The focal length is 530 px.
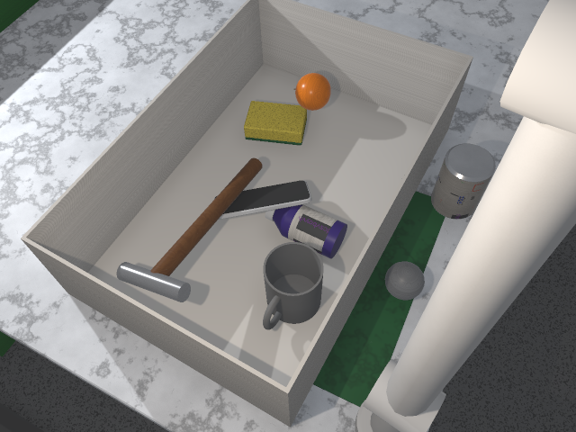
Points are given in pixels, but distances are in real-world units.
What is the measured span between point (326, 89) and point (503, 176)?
697mm

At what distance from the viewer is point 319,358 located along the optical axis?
683 mm

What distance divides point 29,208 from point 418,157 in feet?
2.17

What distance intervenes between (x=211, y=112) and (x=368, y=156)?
0.990 feet

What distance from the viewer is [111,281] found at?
823mm

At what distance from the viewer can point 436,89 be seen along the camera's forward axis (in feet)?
3.02

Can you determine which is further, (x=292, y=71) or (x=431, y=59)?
(x=292, y=71)

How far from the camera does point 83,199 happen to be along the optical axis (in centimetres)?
74.7

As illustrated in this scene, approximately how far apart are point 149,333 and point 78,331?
0.475 feet

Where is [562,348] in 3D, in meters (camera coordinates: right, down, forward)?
(0.811, 0.394, 1.593)

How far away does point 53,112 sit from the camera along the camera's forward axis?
3.390 ft

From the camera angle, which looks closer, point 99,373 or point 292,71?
point 99,373

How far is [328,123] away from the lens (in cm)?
99.6

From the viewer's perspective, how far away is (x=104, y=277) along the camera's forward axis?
2.711 feet

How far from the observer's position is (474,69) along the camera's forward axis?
1.07m

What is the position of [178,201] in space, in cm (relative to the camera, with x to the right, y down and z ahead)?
(-19.0, -2.6, 90.5)

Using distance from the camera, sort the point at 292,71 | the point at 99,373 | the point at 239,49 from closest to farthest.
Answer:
1. the point at 99,373
2. the point at 239,49
3. the point at 292,71

